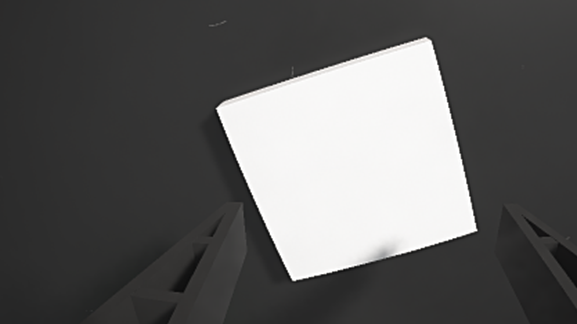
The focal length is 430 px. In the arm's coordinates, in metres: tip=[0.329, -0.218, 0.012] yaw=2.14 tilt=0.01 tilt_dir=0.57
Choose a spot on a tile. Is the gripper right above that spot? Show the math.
Tile: pixel (353, 161)
Where the gripper would land: (369, 185)
Offset right in the picture ≈ -0.006 m
Offset up in the picture ≈ 0.010 m
Picture right, in the arm's axes = (cos(yaw), sin(yaw)) = (cos(2.14), sin(2.14)) = (-0.539, 0.842)
Picture up, in the arm's axes = (-sin(yaw), cos(yaw)) = (-0.842, -0.539)
Move = offset right * picture right + offset up * picture up = -0.006 * (-0.539, 0.842) + 0.010 * (-0.842, -0.539) = (-0.005, -0.010) m
Goal = tip + move = (0.329, -0.218) + (-0.005, -0.010) = (0.324, -0.228) m
Distance to move = sqrt((-0.005)^2 + (-0.010)^2) = 0.011 m
Lined up (within 0.02 m)? 0.011 < 0.02, so yes
